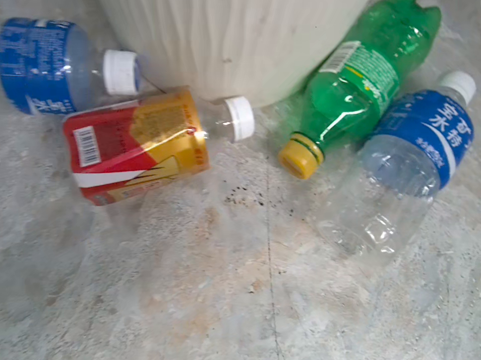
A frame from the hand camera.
Prompt: If this photo were mirrored by mistake, on which side of the blue bottle located at (35, 65) would the red bottle located at (135, 144) appear, left or right?
A. left B. right
Response: A

Prompt: Would turning the camera right reduce the error in centring the blue bottle located at (35, 65)?
A. no B. yes
Response: A

Prompt: Interpolating halfway from the red bottle located at (135, 144) toward the green bottle located at (357, 87), is the new point to the right or left of where you started?
A. right B. left
Response: A

Prompt: Viewed upside down, would the green bottle located at (357, 87) look higher in the photo than the red bottle located at (135, 144)?
A. no B. yes
Response: A

